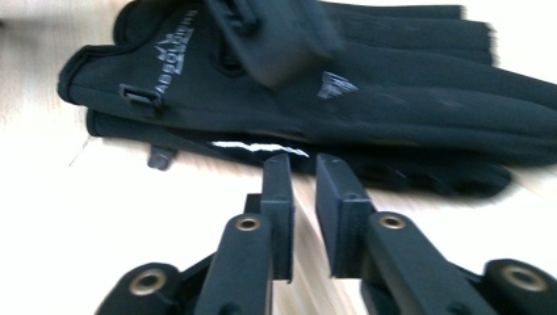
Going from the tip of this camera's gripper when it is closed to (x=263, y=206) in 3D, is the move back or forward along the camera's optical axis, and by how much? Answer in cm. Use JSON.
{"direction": "back", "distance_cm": 4.0}

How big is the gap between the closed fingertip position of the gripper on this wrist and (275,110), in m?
0.033

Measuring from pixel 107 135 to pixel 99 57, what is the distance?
0.043m

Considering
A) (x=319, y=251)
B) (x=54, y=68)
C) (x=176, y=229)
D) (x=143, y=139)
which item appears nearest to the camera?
(x=319, y=251)

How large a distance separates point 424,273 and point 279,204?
0.113ft

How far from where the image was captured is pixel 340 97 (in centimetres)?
12.2

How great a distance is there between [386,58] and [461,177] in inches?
2.49

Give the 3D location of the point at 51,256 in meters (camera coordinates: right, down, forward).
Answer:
(-0.101, 0.044, 0.126)

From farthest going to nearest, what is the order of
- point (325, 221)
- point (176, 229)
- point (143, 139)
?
point (143, 139), point (176, 229), point (325, 221)

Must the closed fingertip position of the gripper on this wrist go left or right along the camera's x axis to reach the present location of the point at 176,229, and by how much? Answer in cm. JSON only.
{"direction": "left", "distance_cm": 5.5}

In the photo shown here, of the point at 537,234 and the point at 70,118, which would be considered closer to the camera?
the point at 537,234

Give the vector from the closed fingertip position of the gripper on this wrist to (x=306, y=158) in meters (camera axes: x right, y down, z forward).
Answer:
(0.004, -0.006, 0.017)

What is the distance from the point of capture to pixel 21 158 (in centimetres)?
15.3

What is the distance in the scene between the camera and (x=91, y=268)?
0.123 meters

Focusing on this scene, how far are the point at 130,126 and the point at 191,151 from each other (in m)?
0.036

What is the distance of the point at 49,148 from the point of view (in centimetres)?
15.5

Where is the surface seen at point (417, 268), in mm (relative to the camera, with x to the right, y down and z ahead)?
(26, 20, 52)

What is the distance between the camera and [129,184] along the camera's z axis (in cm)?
14.3

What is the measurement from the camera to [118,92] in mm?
140

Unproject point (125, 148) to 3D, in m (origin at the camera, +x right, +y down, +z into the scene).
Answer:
(-0.082, -0.004, 0.153)

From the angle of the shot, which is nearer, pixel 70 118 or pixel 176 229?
pixel 176 229

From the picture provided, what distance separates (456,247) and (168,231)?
11.7 centimetres

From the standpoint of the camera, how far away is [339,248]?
0.243 ft

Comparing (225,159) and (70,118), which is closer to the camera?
(225,159)

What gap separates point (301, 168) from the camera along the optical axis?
131 millimetres

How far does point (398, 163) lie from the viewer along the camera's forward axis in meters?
0.110
